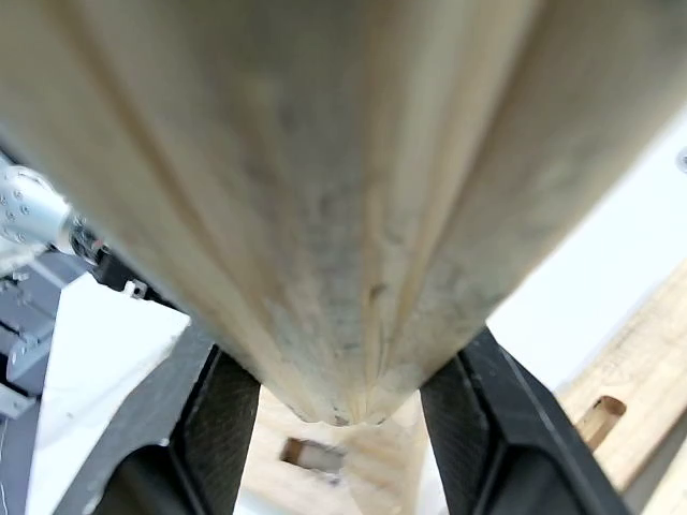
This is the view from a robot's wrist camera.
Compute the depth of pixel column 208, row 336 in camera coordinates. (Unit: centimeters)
The camera is 6.6 centimeters from pixel column 208, row 336.
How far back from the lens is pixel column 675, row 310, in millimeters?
I'd estimate 158 millimeters.
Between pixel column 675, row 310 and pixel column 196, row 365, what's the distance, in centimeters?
About 21.4 centimeters, straight-line.
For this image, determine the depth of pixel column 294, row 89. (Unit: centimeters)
Approximately 3.6 centimeters.
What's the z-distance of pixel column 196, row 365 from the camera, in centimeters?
Estimated at 6.3 centimeters.
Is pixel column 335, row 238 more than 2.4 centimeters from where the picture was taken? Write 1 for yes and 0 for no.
1
